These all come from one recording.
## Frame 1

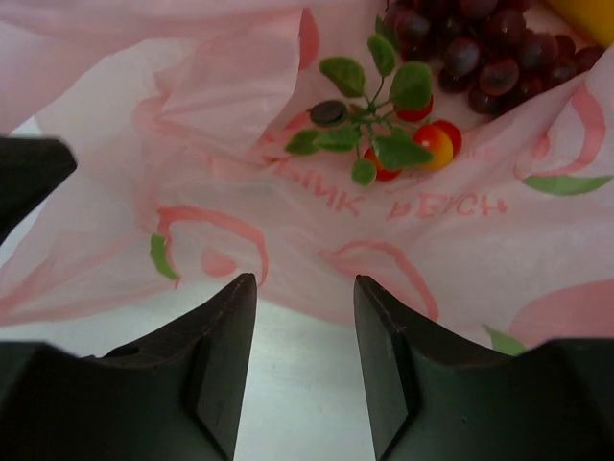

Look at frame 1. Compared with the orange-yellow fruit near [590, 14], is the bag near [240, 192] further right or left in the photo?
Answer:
left
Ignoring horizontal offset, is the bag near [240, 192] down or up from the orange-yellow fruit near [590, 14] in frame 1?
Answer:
down
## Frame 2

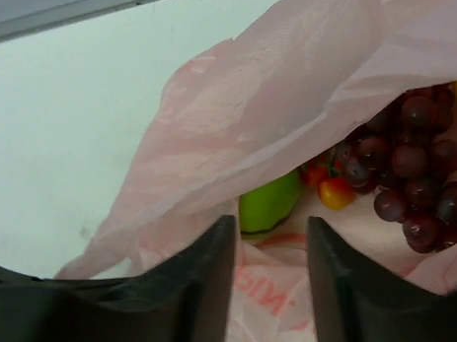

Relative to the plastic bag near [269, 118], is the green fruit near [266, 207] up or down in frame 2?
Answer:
down
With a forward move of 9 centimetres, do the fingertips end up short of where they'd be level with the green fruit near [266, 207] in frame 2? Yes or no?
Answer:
no
